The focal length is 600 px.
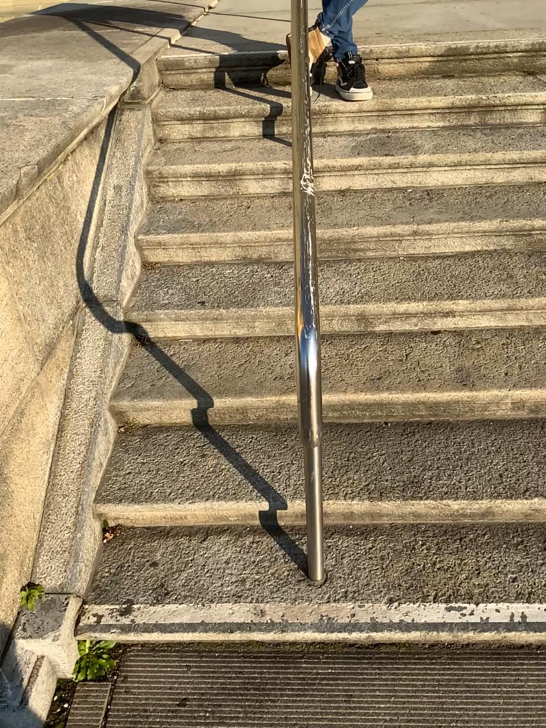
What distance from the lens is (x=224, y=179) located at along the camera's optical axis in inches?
95.0

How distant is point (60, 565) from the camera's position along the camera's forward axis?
160cm

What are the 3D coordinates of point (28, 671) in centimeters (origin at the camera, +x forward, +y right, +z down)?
(144, -58, 75)

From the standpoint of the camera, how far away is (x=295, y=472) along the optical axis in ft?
5.73

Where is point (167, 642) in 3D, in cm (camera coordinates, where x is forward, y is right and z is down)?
(163, -28, 77)

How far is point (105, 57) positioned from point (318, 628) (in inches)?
90.8

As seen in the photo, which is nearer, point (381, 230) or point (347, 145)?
point (381, 230)

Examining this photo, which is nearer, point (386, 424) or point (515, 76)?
point (386, 424)

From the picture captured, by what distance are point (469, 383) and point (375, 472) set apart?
431mm

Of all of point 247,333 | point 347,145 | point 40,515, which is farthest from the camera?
point 347,145

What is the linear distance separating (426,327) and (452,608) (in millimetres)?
886

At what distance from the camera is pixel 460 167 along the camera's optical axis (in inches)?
92.7

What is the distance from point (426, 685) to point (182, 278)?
4.81ft

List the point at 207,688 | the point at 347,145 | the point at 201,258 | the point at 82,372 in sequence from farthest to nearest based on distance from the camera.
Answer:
1. the point at 347,145
2. the point at 201,258
3. the point at 82,372
4. the point at 207,688

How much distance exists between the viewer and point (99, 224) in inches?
81.4

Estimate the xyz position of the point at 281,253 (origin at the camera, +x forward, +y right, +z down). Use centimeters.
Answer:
(224, 4, -38)

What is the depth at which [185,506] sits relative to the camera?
171 cm

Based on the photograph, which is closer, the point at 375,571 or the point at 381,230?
the point at 375,571

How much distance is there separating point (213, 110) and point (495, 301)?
143 cm

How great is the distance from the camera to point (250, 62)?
276 cm

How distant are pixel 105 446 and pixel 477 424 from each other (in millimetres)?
1160

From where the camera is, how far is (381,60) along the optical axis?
9.27 feet

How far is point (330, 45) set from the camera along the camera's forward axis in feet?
7.99
